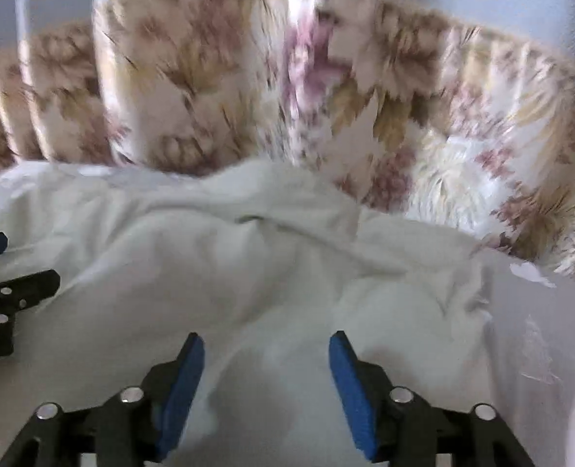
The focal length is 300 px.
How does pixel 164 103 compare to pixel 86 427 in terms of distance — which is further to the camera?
pixel 164 103

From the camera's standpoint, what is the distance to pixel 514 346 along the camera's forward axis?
0.188 meters

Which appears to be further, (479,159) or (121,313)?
(479,159)

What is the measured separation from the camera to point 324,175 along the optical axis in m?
0.357

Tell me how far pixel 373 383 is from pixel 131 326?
0.127 m

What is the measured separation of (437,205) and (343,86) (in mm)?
196

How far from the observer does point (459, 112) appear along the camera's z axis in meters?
0.296

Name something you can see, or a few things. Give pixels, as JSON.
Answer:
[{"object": "grey sheet", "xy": [556, 353]}]

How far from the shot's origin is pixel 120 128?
1.129 ft

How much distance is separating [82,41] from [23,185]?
262 millimetres

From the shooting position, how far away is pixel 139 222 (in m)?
0.191

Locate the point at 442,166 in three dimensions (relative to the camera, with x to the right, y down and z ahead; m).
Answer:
(0.198, -0.088, 0.342)

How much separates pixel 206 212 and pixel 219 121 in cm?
26.2

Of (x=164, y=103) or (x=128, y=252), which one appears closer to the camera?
(x=128, y=252)

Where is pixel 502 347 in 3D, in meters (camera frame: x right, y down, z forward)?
(0.181, 0.088, 0.187)

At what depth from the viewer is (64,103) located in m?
0.379

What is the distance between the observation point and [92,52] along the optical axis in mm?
361

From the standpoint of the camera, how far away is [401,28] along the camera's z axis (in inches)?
10.36
